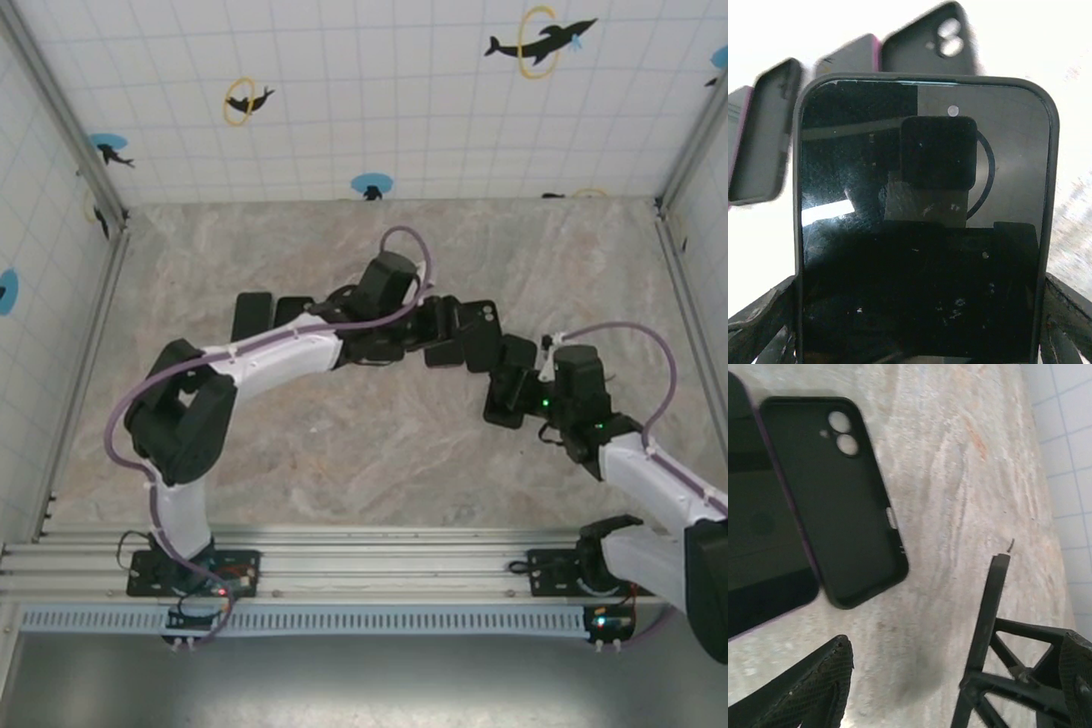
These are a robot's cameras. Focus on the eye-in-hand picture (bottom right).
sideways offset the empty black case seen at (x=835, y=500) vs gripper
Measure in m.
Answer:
0.088 m left
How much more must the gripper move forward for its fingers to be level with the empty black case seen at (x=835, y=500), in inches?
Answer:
5.5 in
